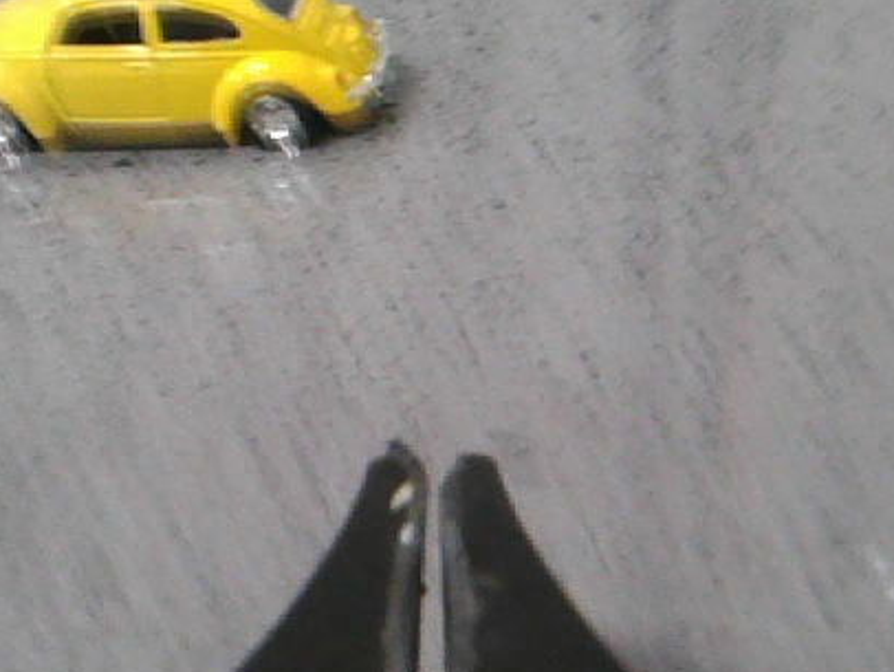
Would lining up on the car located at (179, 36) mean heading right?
nope
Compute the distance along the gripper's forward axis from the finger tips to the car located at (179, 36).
15.7 cm
